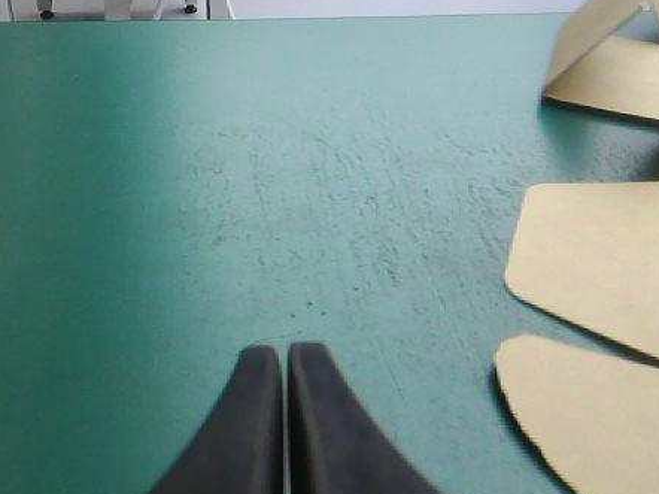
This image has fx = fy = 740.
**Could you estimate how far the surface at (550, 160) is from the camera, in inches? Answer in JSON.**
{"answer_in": 21.9}

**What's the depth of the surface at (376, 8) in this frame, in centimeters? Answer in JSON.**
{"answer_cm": 263.1}

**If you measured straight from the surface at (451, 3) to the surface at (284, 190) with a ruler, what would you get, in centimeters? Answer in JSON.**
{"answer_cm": 239.6}

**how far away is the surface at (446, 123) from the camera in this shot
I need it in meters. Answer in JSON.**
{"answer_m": 0.594}

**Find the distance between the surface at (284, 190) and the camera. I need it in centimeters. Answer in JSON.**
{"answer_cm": 50.3}

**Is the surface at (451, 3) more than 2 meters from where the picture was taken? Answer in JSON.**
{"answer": true}

